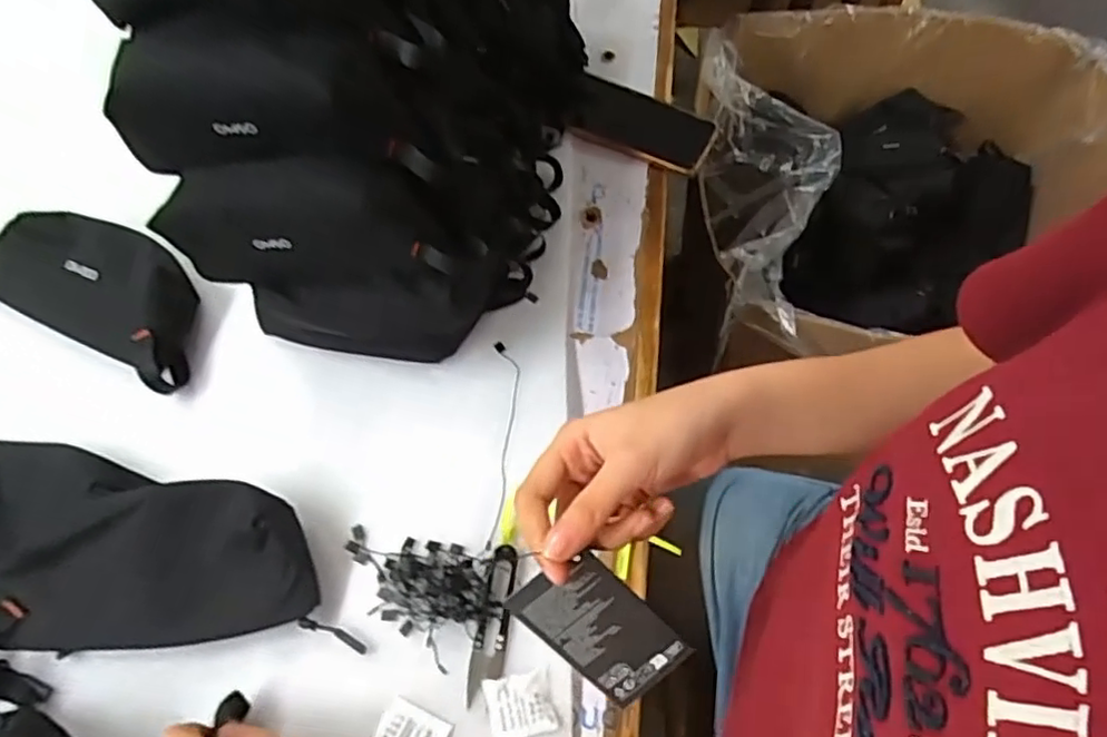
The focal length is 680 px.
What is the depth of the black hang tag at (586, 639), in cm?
33.9
